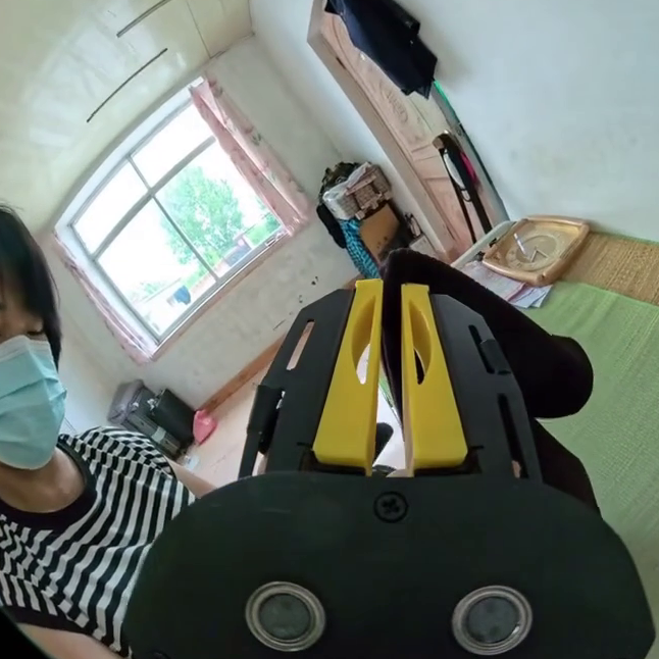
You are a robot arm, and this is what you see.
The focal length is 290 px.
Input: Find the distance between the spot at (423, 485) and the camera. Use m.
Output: Somewhere near 0.051 m.
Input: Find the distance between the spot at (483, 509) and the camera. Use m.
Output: Somewhere near 0.044 m.
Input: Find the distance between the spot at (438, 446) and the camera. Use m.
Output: Somewhere near 0.062 m.
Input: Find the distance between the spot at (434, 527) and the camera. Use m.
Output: Somewhere near 0.044 m.
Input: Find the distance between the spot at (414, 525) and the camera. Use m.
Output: Somewhere near 0.045 m.
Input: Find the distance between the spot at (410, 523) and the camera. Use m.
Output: Somewhere near 0.046 m.
